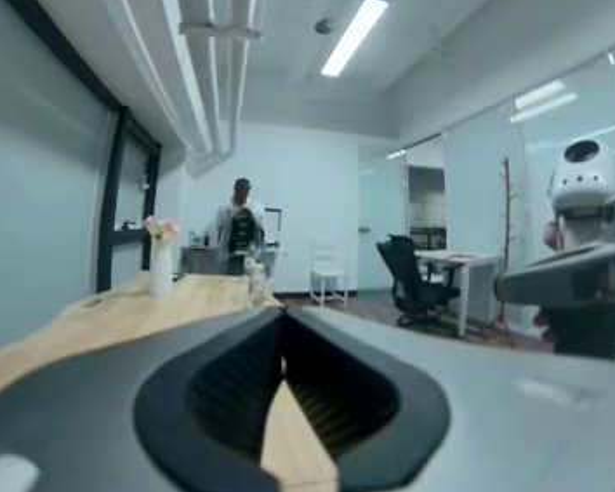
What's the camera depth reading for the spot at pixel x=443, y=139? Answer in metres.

3.44

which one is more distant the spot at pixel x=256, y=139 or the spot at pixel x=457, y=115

spot at pixel x=256, y=139

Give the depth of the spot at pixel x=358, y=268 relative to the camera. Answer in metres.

4.33

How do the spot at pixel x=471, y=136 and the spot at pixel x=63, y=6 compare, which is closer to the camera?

spot at pixel x=63, y=6

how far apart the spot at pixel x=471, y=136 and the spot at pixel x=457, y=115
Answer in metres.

0.38

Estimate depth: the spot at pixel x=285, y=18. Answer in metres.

2.43

